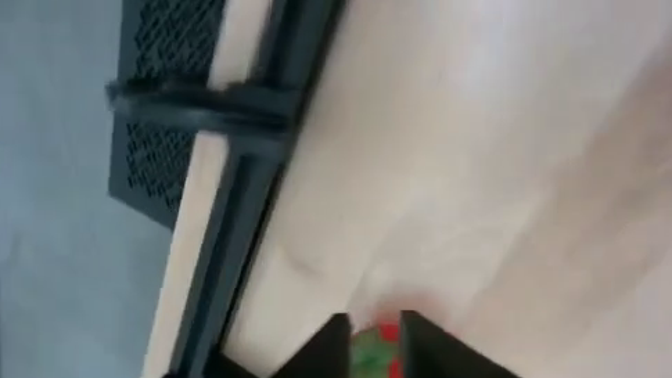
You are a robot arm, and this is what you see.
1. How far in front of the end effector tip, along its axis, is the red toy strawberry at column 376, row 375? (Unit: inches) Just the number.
2.3
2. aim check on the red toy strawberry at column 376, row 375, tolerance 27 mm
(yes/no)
No.
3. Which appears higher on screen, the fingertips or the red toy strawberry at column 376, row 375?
The fingertips.
